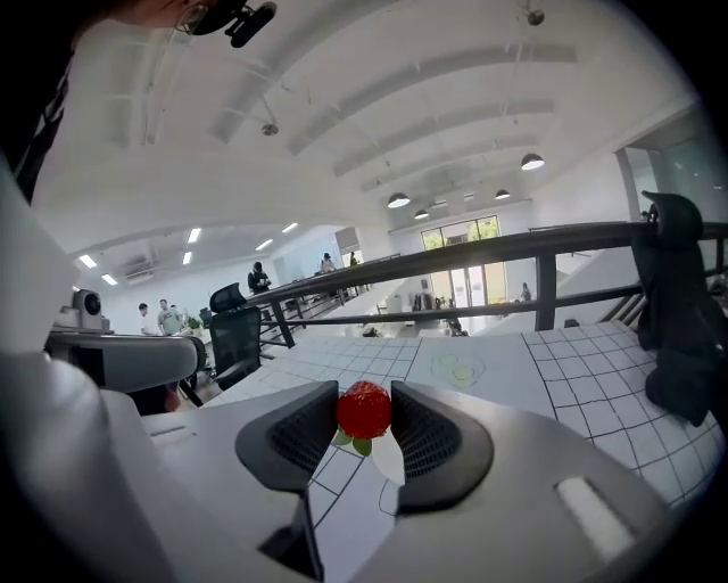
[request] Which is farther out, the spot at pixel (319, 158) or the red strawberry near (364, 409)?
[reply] I'd go with the spot at pixel (319, 158).
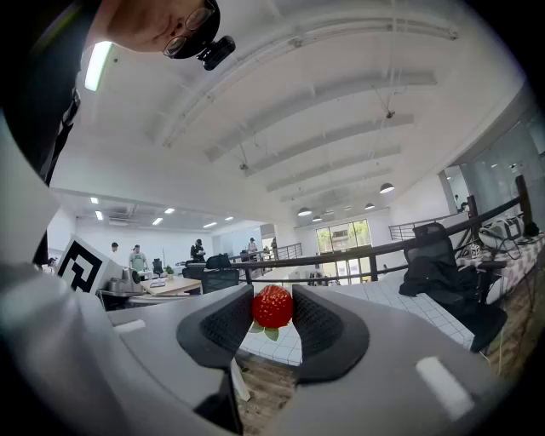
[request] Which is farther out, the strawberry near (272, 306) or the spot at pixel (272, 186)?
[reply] I'd go with the spot at pixel (272, 186).
